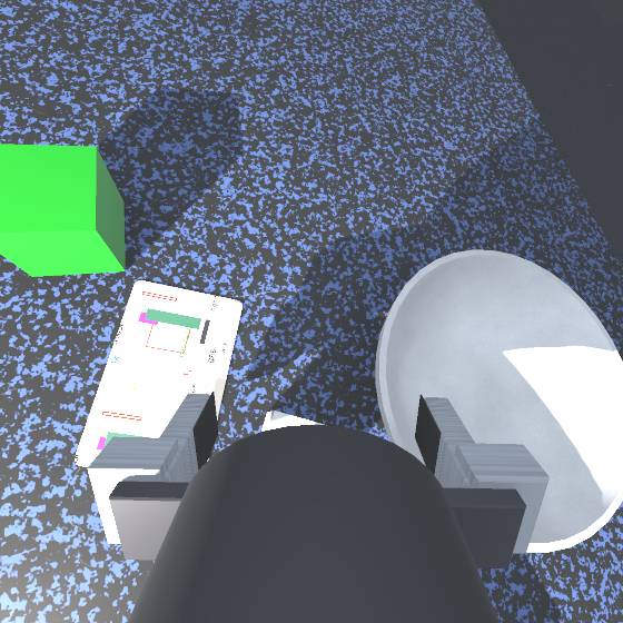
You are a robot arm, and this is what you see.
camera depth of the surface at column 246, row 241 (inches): 8
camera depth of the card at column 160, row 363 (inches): 6
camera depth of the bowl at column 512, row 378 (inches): 8
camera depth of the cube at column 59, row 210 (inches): 5
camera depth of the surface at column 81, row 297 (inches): 6
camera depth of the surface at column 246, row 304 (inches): 7
